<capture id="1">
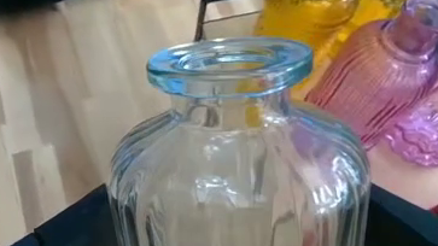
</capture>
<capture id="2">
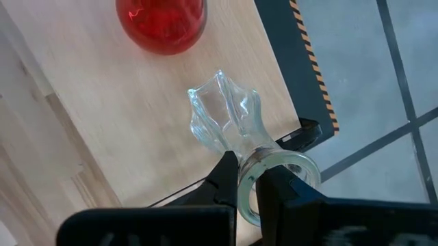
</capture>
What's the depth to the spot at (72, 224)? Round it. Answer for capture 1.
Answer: About 0.08 m.
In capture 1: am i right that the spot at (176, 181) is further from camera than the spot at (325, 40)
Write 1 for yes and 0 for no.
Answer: 0
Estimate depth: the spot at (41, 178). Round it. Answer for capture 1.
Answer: About 0.41 m.
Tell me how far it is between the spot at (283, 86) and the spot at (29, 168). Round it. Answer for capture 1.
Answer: About 0.41 m.
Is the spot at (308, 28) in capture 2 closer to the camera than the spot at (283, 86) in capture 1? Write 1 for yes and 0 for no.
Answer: 0
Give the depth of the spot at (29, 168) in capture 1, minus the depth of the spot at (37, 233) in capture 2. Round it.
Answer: 0.09 m.
